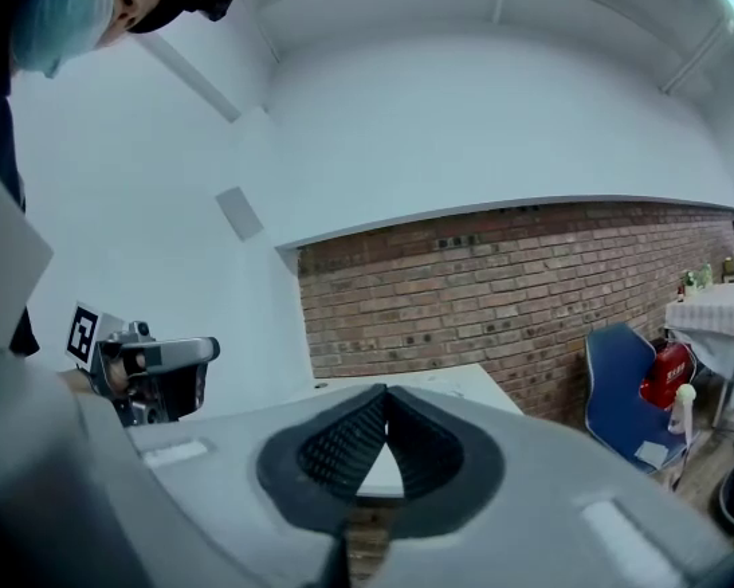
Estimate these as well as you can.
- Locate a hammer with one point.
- This photo doesn't show any hammer.
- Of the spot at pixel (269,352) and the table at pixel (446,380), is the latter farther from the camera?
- no
